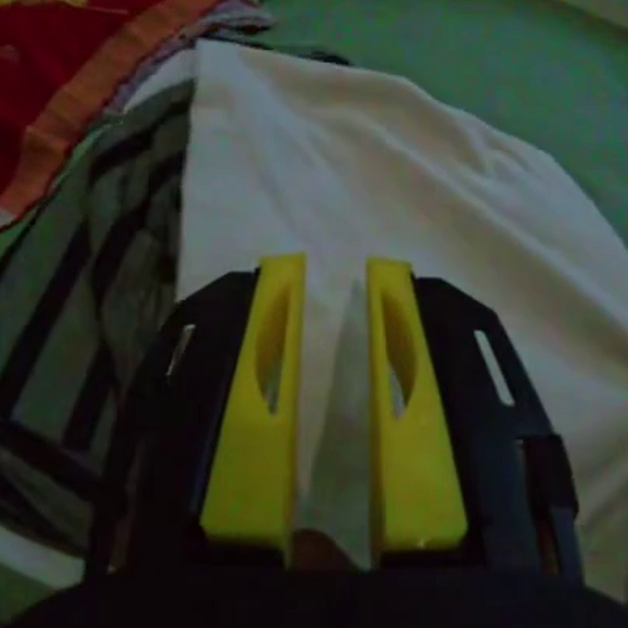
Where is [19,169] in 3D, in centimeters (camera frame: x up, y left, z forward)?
(19.6, 41.9, 51.8)

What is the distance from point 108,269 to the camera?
0.283m

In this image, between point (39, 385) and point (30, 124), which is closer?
point (39, 385)

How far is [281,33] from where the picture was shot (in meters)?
0.884

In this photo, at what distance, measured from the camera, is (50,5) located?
1.854 ft

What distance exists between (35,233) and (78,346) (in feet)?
0.304

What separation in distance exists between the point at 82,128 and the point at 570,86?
1.099 metres

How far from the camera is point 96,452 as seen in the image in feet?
0.823

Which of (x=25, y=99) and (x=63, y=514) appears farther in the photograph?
(x=25, y=99)

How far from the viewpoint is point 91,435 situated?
0.252 metres

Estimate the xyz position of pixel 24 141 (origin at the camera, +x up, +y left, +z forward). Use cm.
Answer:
(23.9, 42.0, 52.0)

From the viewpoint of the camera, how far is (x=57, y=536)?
0.790 feet

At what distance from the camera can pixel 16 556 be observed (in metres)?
0.233

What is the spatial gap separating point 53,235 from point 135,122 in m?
0.110

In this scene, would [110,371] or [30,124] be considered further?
[30,124]

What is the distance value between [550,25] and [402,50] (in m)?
0.831

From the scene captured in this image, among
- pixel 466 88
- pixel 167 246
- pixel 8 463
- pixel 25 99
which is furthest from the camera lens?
pixel 466 88

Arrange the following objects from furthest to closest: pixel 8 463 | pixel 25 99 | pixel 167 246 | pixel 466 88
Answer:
pixel 466 88 > pixel 25 99 > pixel 167 246 > pixel 8 463

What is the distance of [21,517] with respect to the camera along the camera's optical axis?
23.4cm

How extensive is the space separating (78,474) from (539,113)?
97.0 cm

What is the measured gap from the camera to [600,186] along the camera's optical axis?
25.50 inches

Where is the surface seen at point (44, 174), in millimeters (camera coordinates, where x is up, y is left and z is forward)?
(193, 387, 538)

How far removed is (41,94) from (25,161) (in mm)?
117
